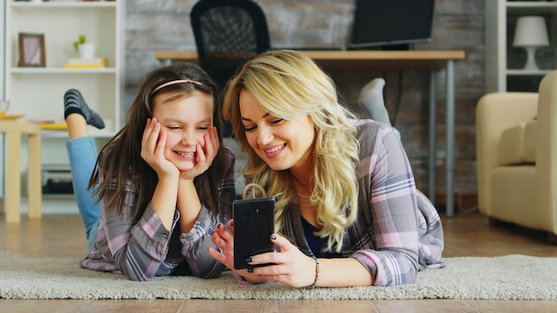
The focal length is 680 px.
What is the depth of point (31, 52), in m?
3.707
